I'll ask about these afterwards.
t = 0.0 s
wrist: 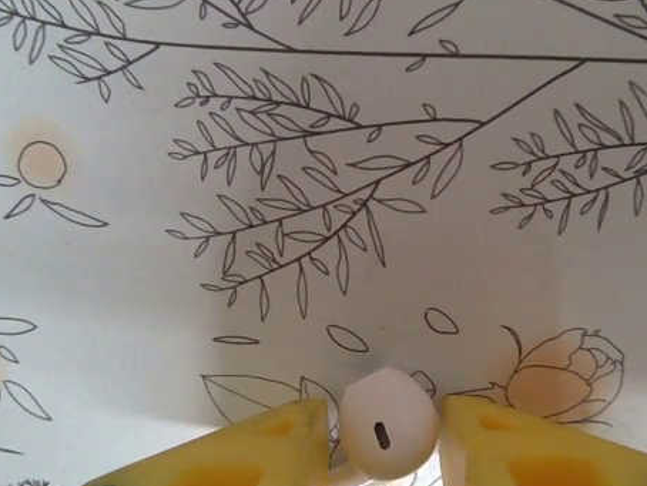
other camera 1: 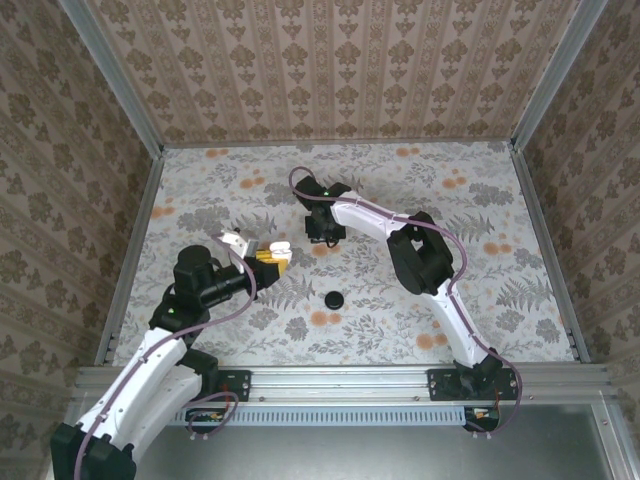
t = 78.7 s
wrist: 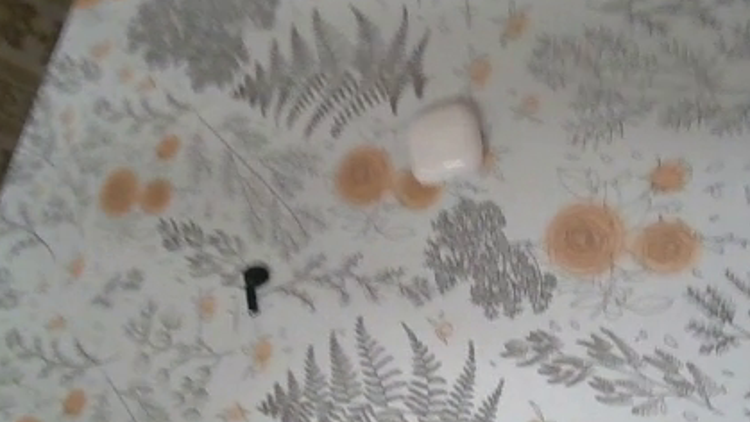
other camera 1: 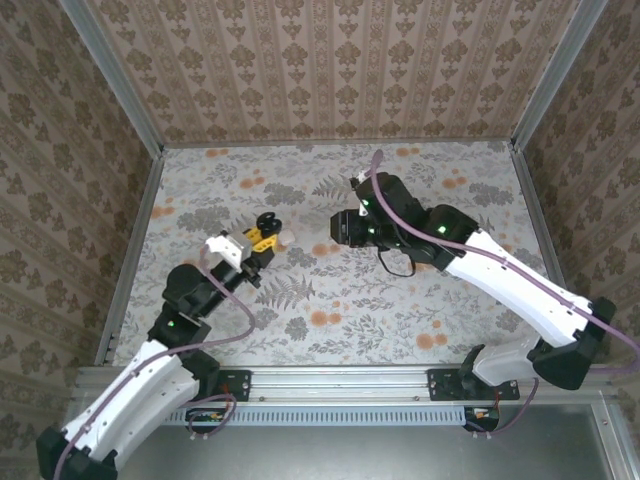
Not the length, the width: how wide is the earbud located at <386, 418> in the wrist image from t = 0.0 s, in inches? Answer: about 0.6 in
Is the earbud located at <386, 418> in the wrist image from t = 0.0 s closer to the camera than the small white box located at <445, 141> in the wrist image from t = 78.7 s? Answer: yep
